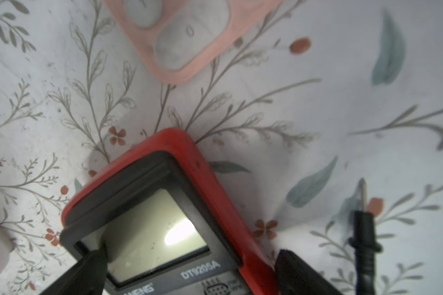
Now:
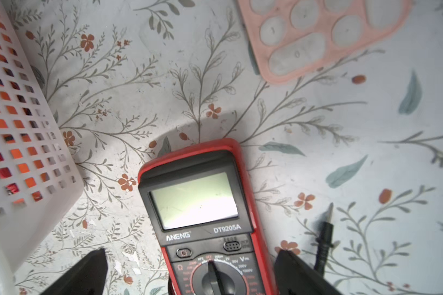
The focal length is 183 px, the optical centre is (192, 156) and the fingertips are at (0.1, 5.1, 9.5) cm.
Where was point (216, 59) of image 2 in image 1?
[97, 64]
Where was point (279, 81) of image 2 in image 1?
[179, 78]
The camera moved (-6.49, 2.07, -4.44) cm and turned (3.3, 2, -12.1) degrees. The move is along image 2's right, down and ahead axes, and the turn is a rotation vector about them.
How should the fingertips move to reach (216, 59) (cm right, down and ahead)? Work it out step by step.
Match in image 1: (97, 64)
Lens distortion: small
Without the rotation = (97, 64) rotated by (-3.3, -2, 12.1) degrees = (112, 57)
Parallax in x = 112 - 216 = -104 px
Pixels from centre = 112 - 192 = -80 px
Depth = (focal length * move right - pixels from centre * move ahead) / parallax = (183 * (-6.49) - (-80) * (-4.44)) / (-104) = (-1187.67 - 355.2) / (-104) = -1542.87 / (-104) = 14.8 cm
Right of the camera ~ 1.9 cm
Down from the camera ~ -7.4 cm
Offset = (right, down, depth) - fingertips = (1.9, -7.4, 14.8) - (0.1, 5.1, 9.5) = (1.8, -12.5, 5.3) cm
Between the fingers? no
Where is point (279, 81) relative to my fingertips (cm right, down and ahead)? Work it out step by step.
Match in image 1: (179, 78)
Lens distortion: small
Without the rotation = (179, 78) rotated by (-3.3, -2, 12.1) degrees = (188, 88)
Parallax in x = 188 - 279 = -91 px
Pixels from centre = 188 - 192 = -4 px
Depth = (focal length * move right - pixels from centre * move ahead) / parallax = (183 * (-6.49) - (-4) * (-4.44)) / (-91) = (-1187.67 - 17.76) / (-91) = -1205.43 / (-91) = 13.2 cm
Right of the camera ~ 6.3 cm
Down from the camera ~ -5.1 cm
Offset = (right, down, depth) - fingertips = (6.3, -5.1, 13.2) - (0.1, 5.1, 9.5) = (6.2, -10.2, 3.7) cm
Between the fingers? no
